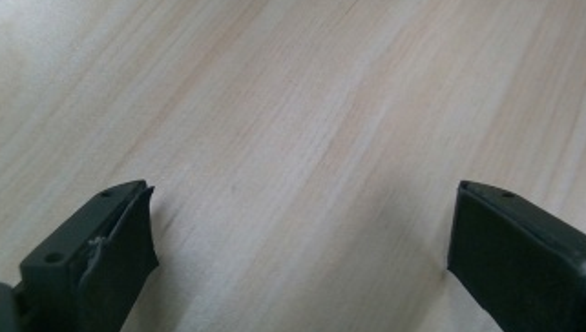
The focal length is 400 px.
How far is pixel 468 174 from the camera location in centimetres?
12.3

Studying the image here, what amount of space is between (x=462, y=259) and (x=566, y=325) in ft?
0.091

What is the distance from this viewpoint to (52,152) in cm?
11.0

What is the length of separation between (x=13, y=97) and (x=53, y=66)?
0.050ft

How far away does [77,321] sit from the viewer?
0.059 meters

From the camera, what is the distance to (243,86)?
125 millimetres

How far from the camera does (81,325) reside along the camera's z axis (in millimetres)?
60

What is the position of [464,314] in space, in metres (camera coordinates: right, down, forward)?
(0.045, 0.040, 0.107)

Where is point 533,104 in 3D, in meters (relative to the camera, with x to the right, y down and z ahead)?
(0.078, -0.020, 0.135)

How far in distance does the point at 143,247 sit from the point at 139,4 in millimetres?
91

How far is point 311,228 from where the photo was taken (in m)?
0.111

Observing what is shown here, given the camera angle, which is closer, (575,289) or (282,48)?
(575,289)

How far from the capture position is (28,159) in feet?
0.355

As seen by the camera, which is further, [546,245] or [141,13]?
[141,13]

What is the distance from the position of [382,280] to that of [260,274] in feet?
0.108

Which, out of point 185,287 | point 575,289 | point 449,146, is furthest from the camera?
point 449,146

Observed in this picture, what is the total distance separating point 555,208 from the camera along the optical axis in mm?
122

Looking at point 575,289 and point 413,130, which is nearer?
point 575,289

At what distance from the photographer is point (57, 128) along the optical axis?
0.371 ft

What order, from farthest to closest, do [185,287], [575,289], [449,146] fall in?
[449,146]
[185,287]
[575,289]

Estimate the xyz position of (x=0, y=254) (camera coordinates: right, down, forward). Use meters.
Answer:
(-0.077, 0.023, 0.098)

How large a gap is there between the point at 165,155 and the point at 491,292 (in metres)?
0.089
